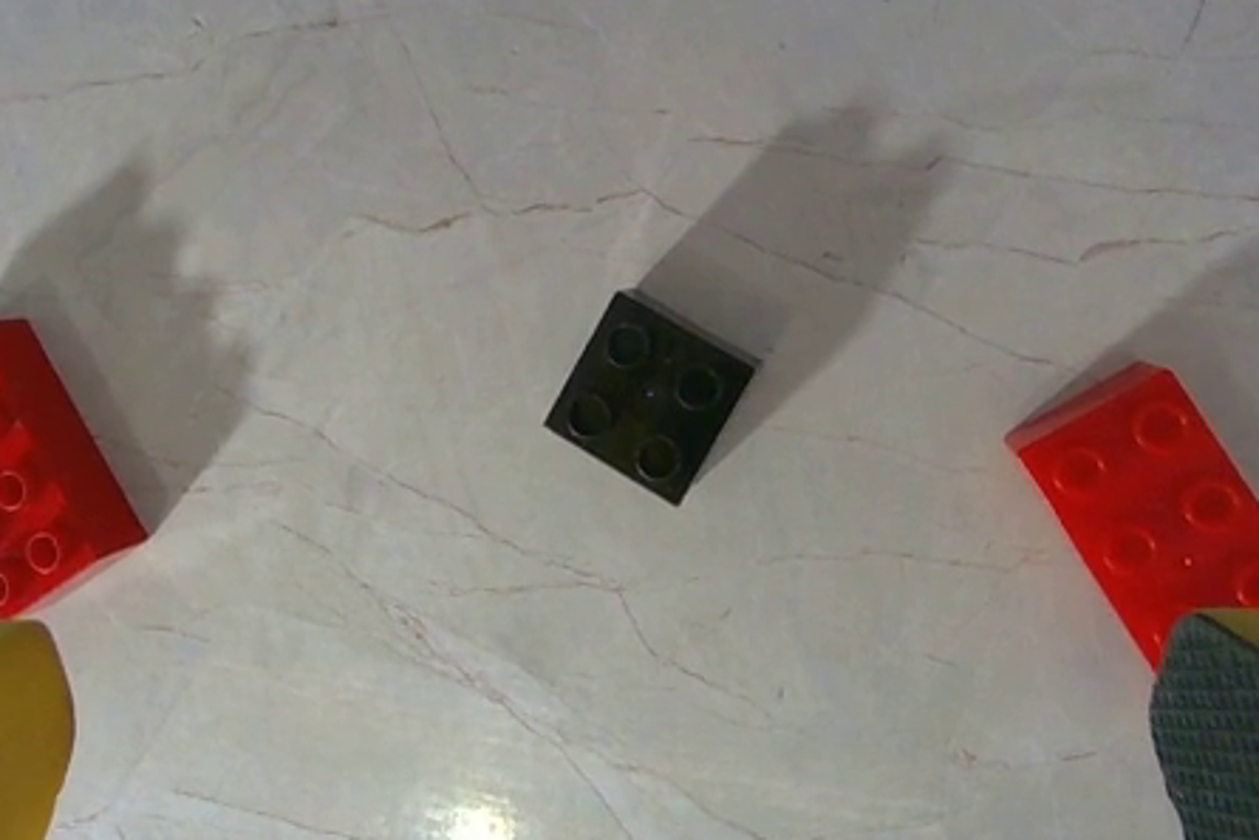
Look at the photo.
Put a dot at the midpoint of the small black cube brick at (x=649, y=397) and the studs-up brick at (x=1152, y=502): is the studs-up brick at (x=1152, y=502) to the dot's left or right?
Answer:
Right.
A tray lid slides in from the camera's right side. Which is hidden first: the studs-up brick at (x=1152, y=502) or the small black cube brick at (x=649, y=397)?
Answer:
The studs-up brick.
